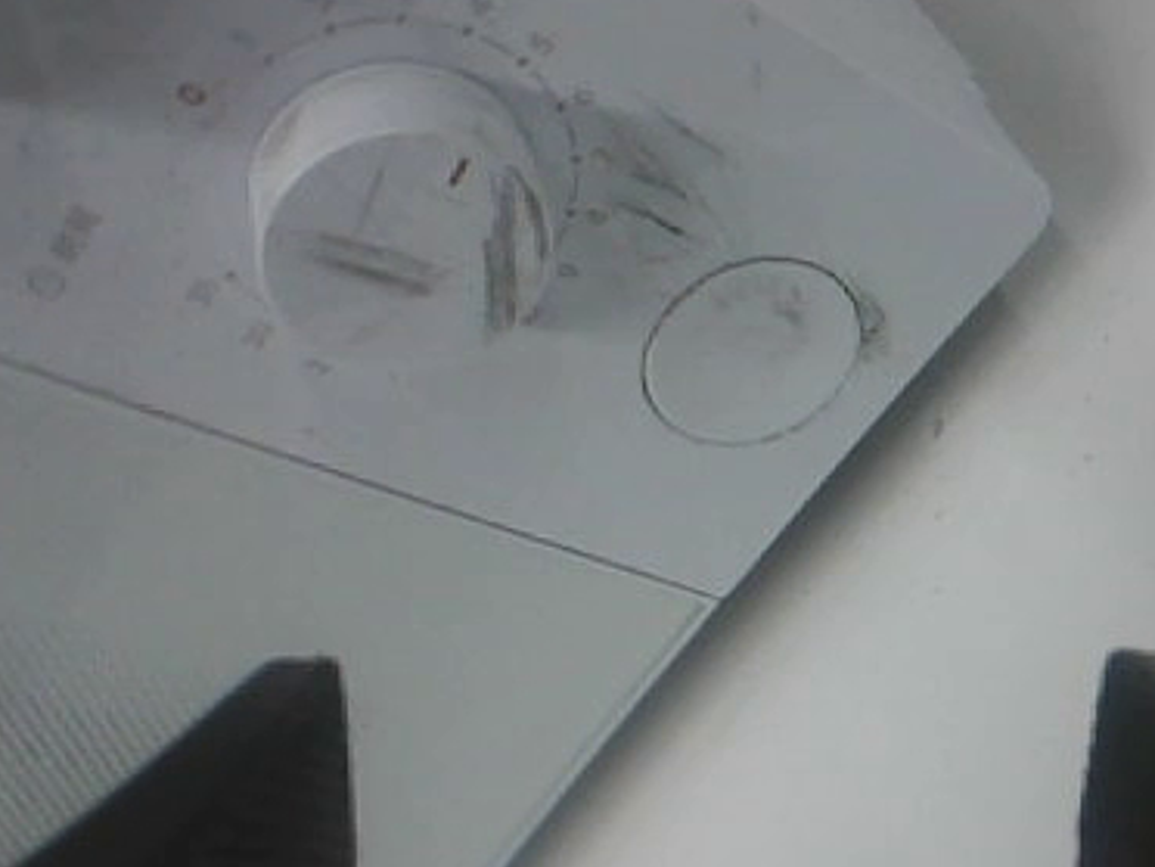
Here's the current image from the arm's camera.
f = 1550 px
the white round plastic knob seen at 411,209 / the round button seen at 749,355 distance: 0.068 m.
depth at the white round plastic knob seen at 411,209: 0.189 m.
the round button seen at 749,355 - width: 0.035 m.
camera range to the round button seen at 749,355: 0.239 m.
